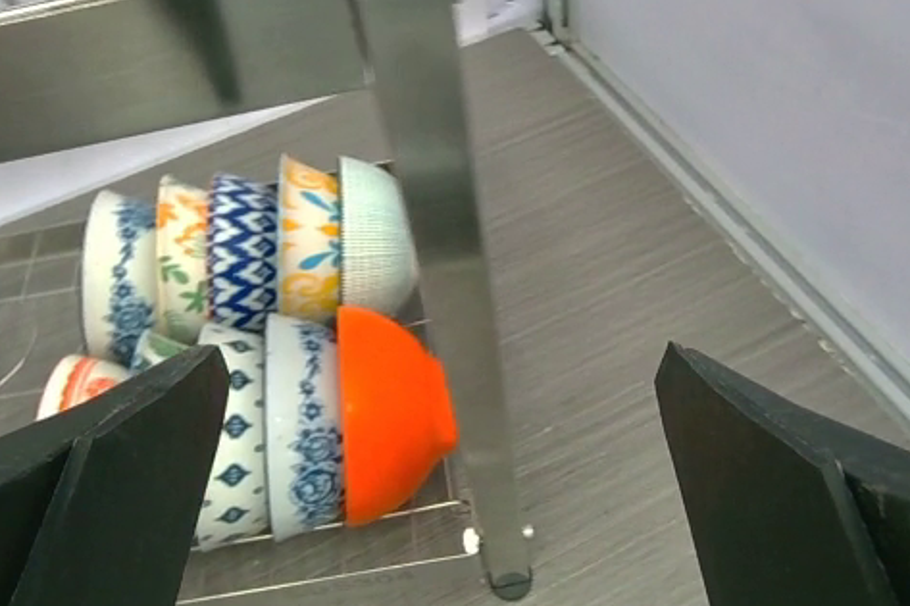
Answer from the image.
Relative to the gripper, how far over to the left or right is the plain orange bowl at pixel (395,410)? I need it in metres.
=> left 0.023 metres
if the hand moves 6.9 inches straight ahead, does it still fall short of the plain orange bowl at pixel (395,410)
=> no
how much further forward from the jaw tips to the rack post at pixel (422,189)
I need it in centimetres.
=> 4.9 centimetres
